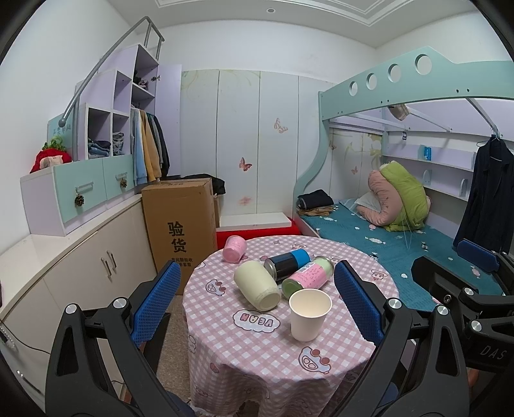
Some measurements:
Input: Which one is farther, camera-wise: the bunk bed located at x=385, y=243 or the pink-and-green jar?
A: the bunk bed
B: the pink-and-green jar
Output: A
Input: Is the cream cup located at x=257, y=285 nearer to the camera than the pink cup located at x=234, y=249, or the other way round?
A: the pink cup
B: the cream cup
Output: B
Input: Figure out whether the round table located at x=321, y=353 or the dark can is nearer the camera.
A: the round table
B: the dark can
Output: A
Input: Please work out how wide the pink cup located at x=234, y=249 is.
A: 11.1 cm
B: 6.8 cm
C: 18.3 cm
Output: B
